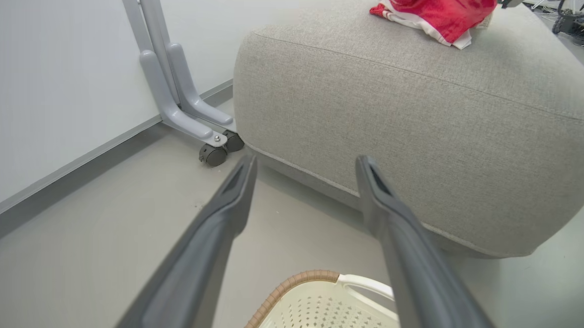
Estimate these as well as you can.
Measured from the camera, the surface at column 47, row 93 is 419 mm away.
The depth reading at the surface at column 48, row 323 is 370 mm.
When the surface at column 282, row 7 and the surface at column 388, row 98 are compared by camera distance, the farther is the surface at column 282, row 7.
